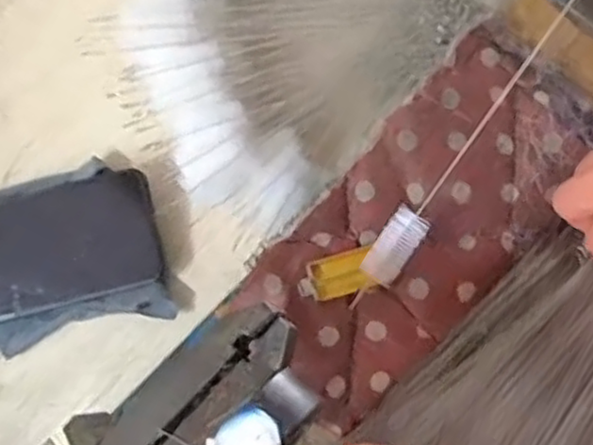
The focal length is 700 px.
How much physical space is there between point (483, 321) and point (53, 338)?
0.914 feet

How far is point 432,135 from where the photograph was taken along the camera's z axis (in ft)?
1.326

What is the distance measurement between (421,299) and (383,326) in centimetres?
2.7

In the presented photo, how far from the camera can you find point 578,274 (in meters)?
0.417

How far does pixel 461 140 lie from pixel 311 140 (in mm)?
108

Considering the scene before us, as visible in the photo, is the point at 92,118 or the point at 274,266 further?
the point at 92,118

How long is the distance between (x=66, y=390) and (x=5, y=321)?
0.199ft

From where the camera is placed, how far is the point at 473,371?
0.420 meters

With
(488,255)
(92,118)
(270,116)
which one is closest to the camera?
(488,255)

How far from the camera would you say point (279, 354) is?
30.0 cm

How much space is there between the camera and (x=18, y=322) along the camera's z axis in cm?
48.6

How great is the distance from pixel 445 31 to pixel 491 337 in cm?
21.4

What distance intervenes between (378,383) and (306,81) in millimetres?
204

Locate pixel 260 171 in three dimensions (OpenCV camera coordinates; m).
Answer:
(-0.021, -0.031, 0.435)

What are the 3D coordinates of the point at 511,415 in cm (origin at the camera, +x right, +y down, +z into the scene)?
(13.1, 11.8, 41.5)

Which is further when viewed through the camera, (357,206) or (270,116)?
(270,116)

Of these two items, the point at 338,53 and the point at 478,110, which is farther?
the point at 338,53

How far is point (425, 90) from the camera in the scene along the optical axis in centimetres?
41.6

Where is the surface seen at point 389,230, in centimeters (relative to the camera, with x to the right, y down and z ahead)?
(5.0, 0.4, 37.2)

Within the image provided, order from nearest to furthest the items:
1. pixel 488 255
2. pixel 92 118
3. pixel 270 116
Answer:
pixel 488 255 → pixel 270 116 → pixel 92 118

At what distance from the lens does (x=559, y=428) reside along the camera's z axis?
412 millimetres

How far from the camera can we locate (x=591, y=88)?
412 millimetres

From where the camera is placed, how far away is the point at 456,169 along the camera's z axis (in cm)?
39.6
